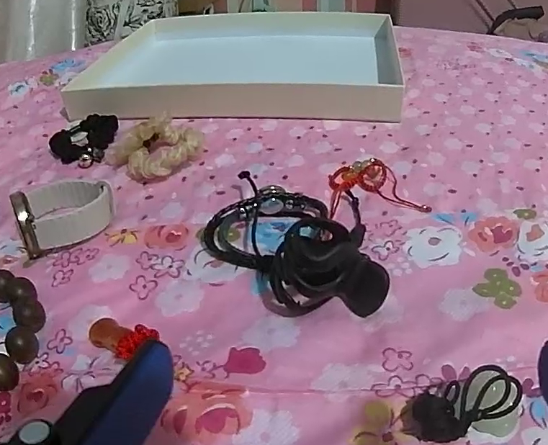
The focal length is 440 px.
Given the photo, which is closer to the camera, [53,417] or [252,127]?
[53,417]

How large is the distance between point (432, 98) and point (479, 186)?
5.42 inches

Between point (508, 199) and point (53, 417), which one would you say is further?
point (508, 199)

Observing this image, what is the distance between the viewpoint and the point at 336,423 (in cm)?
17.0

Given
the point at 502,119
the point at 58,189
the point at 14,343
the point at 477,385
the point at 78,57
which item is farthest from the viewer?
the point at 78,57

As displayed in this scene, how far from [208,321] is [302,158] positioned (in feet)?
0.52

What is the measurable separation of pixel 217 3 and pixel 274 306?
1.28m

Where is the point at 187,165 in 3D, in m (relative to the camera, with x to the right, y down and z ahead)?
(-0.066, -0.042, 0.331)

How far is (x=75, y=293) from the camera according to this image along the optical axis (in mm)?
239

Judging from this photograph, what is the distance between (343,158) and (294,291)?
0.449ft

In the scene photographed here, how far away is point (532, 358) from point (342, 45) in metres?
0.45

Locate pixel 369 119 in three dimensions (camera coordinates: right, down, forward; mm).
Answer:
(80, -88, 363)

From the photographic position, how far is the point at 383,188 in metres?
0.29

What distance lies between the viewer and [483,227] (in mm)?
251

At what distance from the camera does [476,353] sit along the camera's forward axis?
0.609 ft

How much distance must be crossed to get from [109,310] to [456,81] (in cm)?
37.8

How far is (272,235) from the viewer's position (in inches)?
10.37

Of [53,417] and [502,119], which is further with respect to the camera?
[502,119]

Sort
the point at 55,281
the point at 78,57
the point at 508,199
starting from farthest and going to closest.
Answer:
1. the point at 78,57
2. the point at 508,199
3. the point at 55,281

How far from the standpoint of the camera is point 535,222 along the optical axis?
248 mm

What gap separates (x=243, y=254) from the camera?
24.6 cm

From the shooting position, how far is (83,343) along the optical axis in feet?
0.69

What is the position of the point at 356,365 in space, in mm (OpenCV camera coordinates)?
(36, 64, 190)
